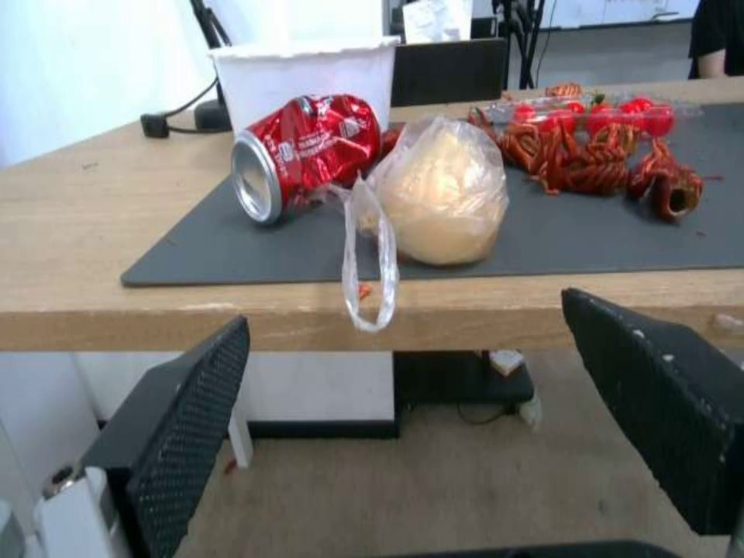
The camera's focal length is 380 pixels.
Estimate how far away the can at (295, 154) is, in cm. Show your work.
Real span ≈ 14.3 cm
Edge pixels: (233, 183), (376, 117)
Span in pixels = √((376 − 233)² + (183 − 117)²) = 157 px
Depth = focal length × real span ÷ span in pixels = 380 × 14.3 ÷ 157 = 34.6 cm
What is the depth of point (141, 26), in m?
0.789
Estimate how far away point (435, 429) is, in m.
1.185
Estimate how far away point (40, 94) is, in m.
0.850
